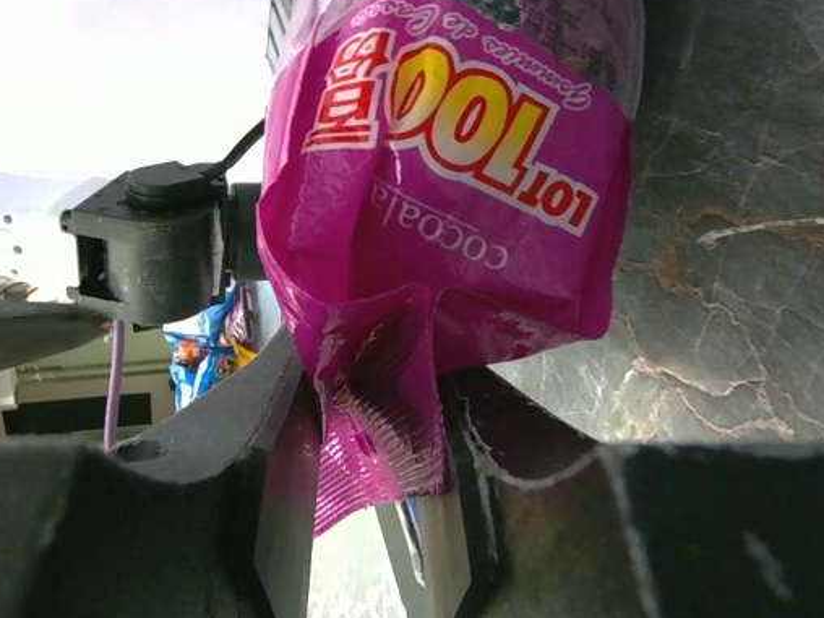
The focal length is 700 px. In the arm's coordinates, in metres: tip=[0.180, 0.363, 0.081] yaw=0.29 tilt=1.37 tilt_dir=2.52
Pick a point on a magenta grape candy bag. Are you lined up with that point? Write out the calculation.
Magenta grape candy bag: at (451, 171)
Where the gripper would land if lowered vertically: (657, 304)
Gap right in the image ≈ 0.049 m (measured in the arm's xy plane; from this camera angle, the point appears left of the landing spot)
Gap up in the image ≈ 0.026 m
Image right, in the arm's axes = (cos(yaw), sin(yaw)) = (cos(0.29), sin(0.29)) = (0.958, 0.286)
Image up, in the arm's axes = (-sin(yaw), cos(yaw)) = (-0.286, 0.958)
Move = gap right · image right + gap up · image up = 0.049 · (0.958, 0.286) + 0.026 · (-0.286, 0.958) = (0.040, 0.039) m
New position = tip + move = (0.180, 0.363) + (0.040, 0.039) = (0.220, 0.402) m
Length of the move = √(0.040² + 0.039²) = 0.056 m
Lined up (within 0.02 m)? 0.056 ≥ 0.02, so no
